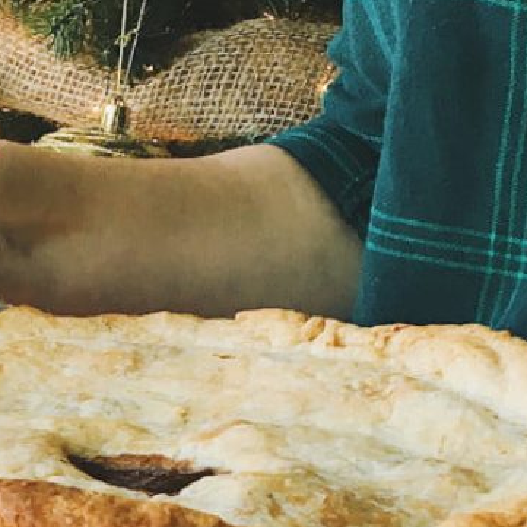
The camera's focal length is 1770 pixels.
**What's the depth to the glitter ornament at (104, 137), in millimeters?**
approx. 916 millimeters

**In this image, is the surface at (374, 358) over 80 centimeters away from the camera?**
no

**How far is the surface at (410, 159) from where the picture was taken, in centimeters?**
approx. 74.1 centimeters

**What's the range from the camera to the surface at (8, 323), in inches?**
approx. 26.8 inches

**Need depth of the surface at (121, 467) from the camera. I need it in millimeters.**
approx. 583 millimeters

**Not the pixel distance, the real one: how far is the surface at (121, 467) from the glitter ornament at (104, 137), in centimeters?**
approx. 36.4 centimeters

